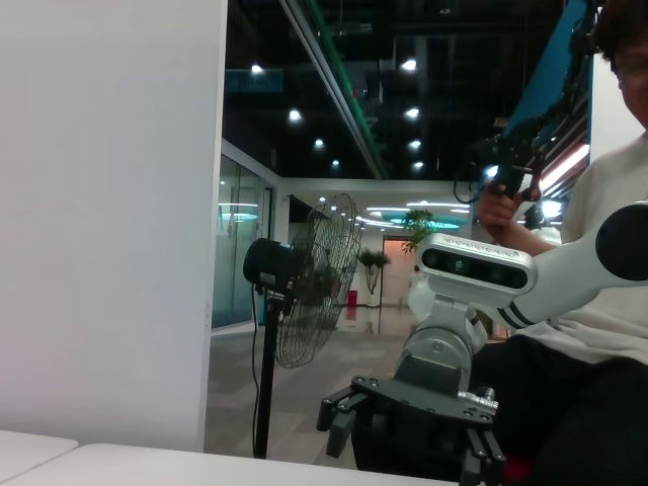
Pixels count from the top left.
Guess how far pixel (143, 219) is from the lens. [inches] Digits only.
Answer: 37.3
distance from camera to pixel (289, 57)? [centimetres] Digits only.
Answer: 593.6
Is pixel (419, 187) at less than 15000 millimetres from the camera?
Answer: yes
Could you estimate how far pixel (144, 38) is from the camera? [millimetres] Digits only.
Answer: 950
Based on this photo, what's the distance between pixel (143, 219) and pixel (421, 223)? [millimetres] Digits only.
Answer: 7362
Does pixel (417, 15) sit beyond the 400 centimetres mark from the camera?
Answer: yes
